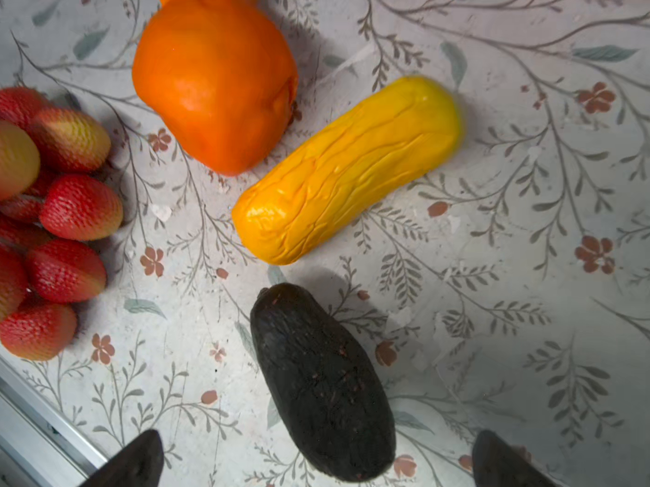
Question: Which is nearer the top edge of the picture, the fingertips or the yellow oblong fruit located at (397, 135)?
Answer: the yellow oblong fruit located at (397, 135)

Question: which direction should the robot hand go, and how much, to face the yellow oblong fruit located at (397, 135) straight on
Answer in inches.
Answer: right 1.4 inches and up 3.0 inches

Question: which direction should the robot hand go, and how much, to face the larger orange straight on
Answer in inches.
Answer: left 1.6 inches and up 3.9 inches

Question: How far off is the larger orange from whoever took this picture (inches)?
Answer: approximately 5.0 inches

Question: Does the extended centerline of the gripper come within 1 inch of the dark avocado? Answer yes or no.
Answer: yes

